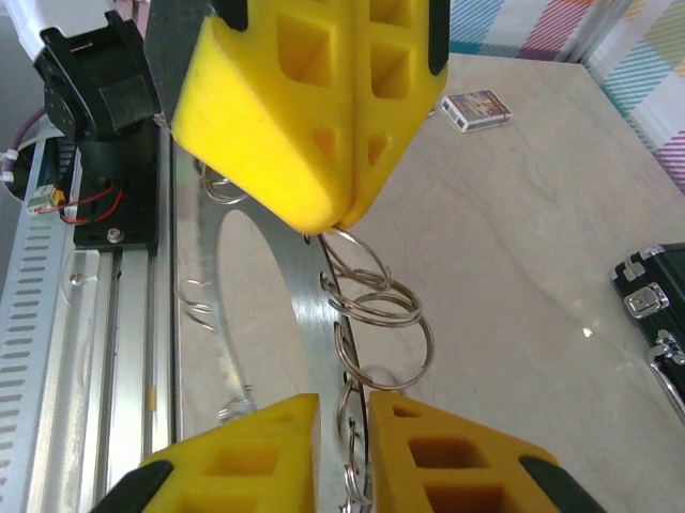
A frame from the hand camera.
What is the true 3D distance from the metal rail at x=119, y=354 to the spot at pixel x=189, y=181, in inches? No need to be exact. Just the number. 8
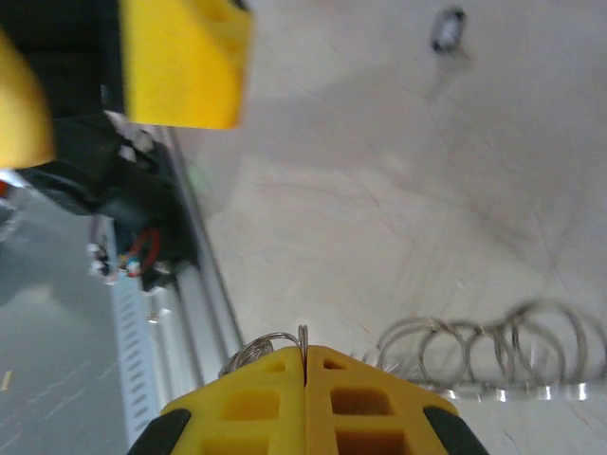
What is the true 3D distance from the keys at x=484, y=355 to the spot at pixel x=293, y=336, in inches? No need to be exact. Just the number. 5
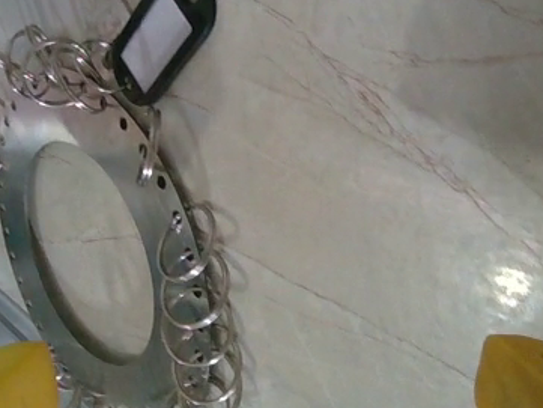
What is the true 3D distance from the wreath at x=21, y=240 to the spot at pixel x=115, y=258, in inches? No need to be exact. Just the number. 3
